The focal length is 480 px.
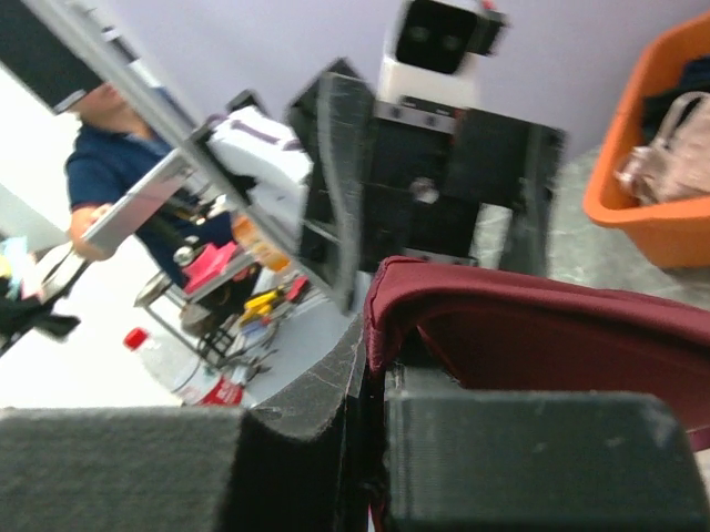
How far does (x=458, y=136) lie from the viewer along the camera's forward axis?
0.265 meters

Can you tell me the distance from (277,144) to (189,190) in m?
1.037

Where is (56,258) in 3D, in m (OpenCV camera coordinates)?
(-1.749, -0.043, 3.013)

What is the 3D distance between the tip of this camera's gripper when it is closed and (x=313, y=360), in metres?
0.672

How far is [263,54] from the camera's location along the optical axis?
0.741 m

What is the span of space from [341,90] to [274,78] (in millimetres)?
565

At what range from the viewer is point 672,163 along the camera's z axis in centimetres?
42.3

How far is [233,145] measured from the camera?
0.522 meters

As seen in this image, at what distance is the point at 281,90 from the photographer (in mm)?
768

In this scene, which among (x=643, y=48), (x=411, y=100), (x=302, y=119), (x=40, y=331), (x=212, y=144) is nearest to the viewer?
(x=411, y=100)

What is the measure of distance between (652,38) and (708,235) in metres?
0.393

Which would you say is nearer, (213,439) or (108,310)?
(213,439)

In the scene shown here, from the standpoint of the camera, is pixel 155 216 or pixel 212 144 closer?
pixel 212 144

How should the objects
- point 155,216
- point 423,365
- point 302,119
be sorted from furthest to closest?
point 155,216
point 302,119
point 423,365

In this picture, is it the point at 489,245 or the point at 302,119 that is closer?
the point at 302,119

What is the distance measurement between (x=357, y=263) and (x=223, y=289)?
144.9 cm

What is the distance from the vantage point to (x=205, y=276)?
1.524 metres

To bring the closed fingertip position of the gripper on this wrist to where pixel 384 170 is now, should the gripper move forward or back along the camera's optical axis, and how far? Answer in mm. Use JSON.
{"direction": "forward", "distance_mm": 131}

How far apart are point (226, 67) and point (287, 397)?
0.777m

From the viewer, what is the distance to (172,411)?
1.37 inches

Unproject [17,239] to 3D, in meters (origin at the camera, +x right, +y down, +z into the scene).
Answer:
(-1.961, -0.153, 3.008)

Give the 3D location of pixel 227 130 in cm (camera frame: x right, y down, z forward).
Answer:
(-13.6, -14.7, 53.7)

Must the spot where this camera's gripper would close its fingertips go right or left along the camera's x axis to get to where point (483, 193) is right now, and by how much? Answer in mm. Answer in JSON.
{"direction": "right", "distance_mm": 64}

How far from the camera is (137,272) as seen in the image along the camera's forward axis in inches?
122.05

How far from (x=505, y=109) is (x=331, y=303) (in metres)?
0.459

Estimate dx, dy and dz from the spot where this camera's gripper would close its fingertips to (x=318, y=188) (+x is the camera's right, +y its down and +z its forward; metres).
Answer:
(-0.029, -0.059, 0.108)

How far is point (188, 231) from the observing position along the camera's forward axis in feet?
5.010
